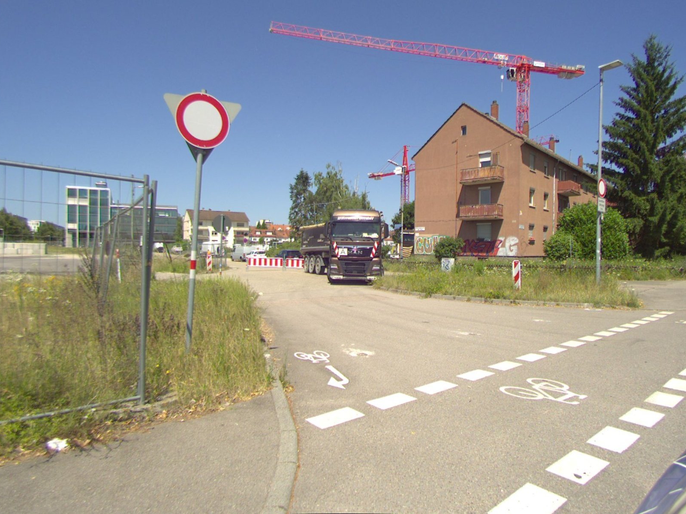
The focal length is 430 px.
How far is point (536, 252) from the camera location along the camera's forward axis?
34.3 m

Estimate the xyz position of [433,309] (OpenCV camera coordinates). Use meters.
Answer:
(2.43, 1.36, 11.43)

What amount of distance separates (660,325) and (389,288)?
8771 mm

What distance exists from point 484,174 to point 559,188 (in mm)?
10615

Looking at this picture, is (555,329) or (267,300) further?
(267,300)

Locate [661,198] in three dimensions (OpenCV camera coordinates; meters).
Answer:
(23.51, -4.20, 31.25)

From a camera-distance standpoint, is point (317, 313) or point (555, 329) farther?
point (317, 313)

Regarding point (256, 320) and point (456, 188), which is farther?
point (456, 188)

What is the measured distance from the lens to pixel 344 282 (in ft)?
65.7

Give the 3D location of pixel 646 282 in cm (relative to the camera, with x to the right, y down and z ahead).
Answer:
(1275, 104, 1784)

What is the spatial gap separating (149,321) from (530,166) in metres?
33.4

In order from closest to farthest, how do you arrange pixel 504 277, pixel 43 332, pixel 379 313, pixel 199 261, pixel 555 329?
pixel 43 332
pixel 555 329
pixel 379 313
pixel 504 277
pixel 199 261

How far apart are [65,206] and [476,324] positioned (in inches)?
308

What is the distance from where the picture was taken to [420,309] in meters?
11.5

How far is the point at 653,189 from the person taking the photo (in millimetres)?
35000

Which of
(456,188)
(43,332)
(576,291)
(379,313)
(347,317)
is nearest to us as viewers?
(43,332)

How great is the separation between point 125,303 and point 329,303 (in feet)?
23.0

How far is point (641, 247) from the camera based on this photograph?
111 feet

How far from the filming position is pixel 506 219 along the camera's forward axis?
1264 inches

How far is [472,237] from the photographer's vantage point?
34.0 metres

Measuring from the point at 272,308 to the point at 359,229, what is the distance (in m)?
10.4

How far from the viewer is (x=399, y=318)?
32.5 feet

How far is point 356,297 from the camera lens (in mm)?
14430
